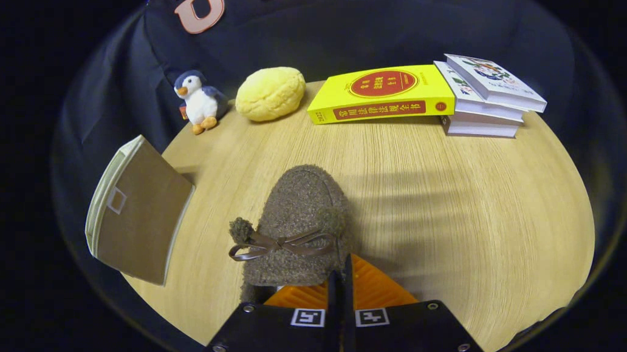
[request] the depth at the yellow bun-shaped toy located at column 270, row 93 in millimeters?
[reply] 373
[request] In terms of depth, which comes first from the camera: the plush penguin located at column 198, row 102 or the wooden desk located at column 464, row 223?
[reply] wooden desk
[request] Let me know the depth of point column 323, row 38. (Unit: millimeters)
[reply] 450
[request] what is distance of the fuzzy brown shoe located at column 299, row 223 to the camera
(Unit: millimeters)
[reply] 150
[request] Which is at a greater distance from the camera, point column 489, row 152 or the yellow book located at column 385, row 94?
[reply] yellow book located at column 385, row 94
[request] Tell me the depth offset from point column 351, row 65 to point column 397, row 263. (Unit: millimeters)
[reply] -322
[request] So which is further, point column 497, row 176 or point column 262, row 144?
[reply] point column 262, row 144
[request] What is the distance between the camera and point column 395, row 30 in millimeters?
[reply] 355
